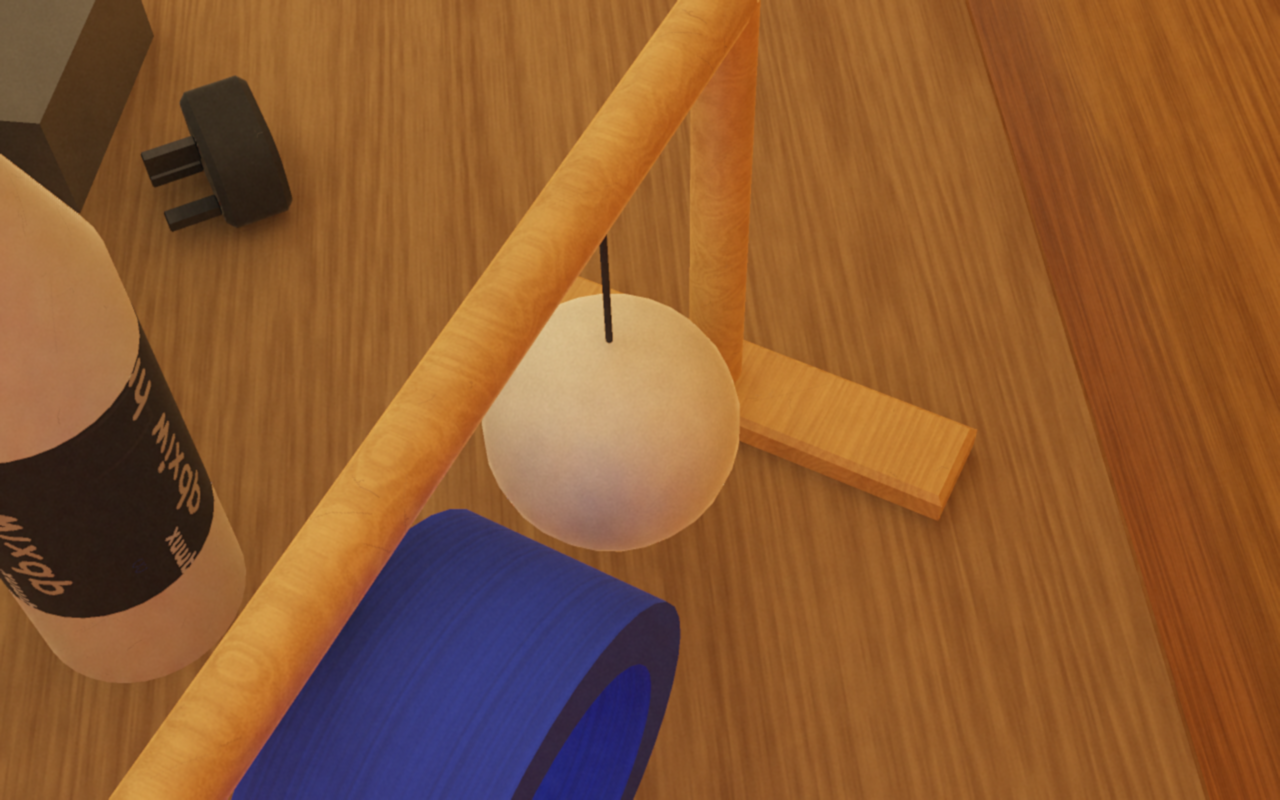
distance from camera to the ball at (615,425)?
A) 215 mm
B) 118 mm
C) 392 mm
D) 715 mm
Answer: C
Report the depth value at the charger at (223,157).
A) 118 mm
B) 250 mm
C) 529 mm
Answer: C
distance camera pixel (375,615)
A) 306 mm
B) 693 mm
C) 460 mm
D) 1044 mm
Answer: A
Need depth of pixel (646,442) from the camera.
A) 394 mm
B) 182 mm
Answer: A
